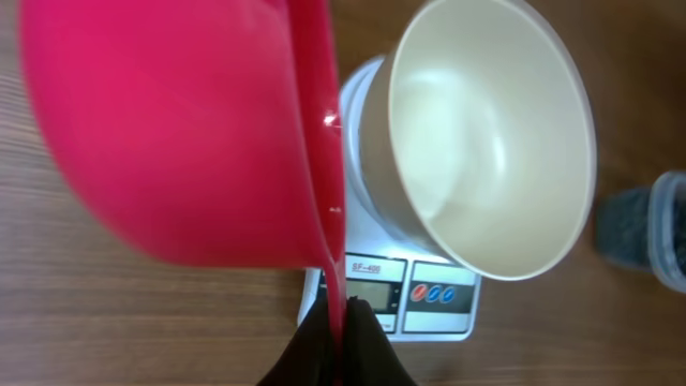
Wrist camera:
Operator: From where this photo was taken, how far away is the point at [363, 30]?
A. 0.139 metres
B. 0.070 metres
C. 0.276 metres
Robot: C. 0.276 metres
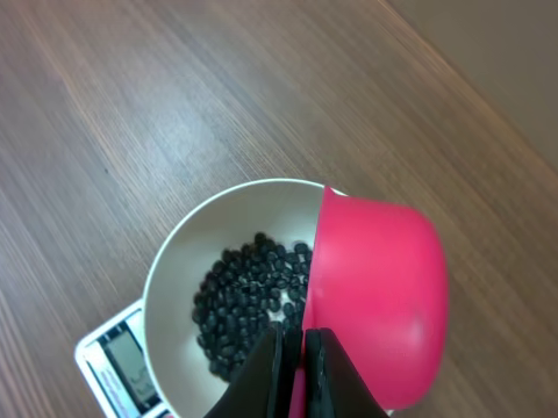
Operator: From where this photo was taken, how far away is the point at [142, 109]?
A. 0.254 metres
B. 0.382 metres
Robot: B. 0.382 metres
